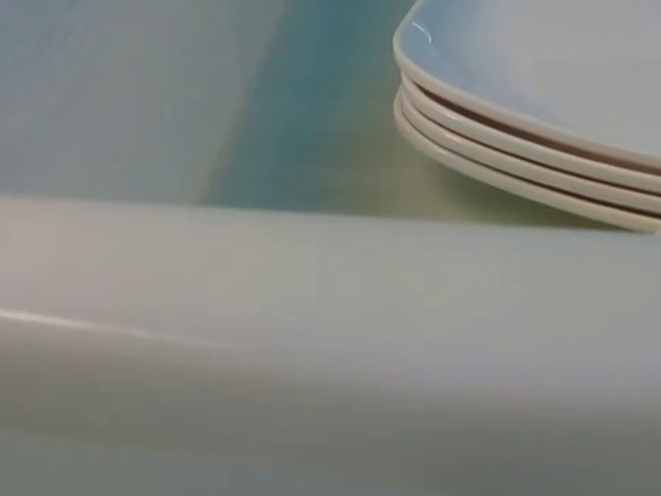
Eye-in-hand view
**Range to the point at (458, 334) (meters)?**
The camera sees the point at (458, 334) at a depth of 0.129 metres.

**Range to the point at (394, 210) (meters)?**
The camera sees the point at (394, 210) at a depth of 0.404 metres.

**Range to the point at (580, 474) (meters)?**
The camera sees the point at (580, 474) at a depth of 0.127 metres.

